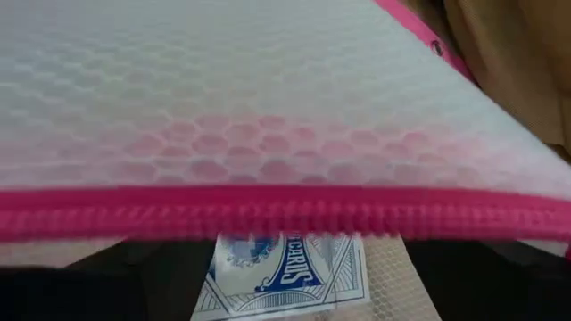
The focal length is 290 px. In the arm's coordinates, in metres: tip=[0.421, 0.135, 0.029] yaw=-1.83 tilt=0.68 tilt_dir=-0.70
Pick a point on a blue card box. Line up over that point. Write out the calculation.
Blue card box: pixel (285, 271)
Spot straight below the gripper: (275, 214)
Gap right in the image ≈ 0.006 m
Gap up in the image ≈ -0.028 m
Image right, in the arm's axes = (cos(yaw), sin(yaw)) = (cos(-1.83), sin(-1.83)) = (-0.256, -0.967)
Image up, in the arm's axes = (-sin(yaw), cos(yaw)) = (0.967, -0.256)
Move = gap right × image right + gap up × image up = 0.006 × (-0.256, -0.967) + (-0.028) × (0.967, -0.256) = (-0.029, 0.001) m
Target = tip + move = (0.421, 0.135) + (-0.029, 0.001) = (0.392, 0.136) m
Length of the move = √((-0.029)² + 0.001²) = 0.029 m
Lined up before moving (within 0.02 m)? 0.029 ≥ 0.02, so no
